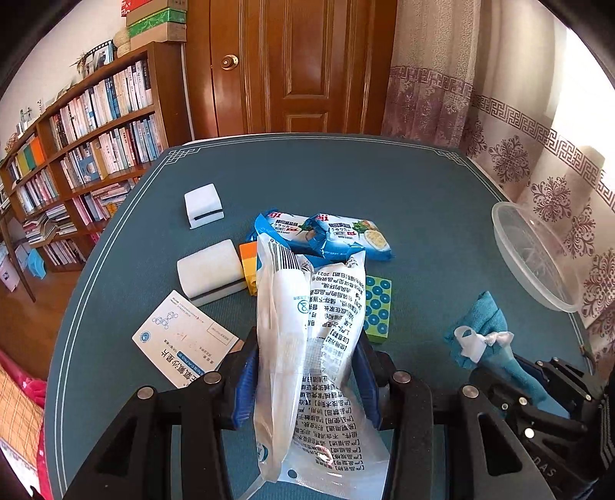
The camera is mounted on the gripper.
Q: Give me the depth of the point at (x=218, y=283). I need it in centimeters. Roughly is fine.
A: around 20 cm
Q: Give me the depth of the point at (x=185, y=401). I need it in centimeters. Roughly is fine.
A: around 6 cm
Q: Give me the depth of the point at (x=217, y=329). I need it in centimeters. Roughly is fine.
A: around 17 cm
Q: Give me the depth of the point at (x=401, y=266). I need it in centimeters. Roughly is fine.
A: around 25 cm
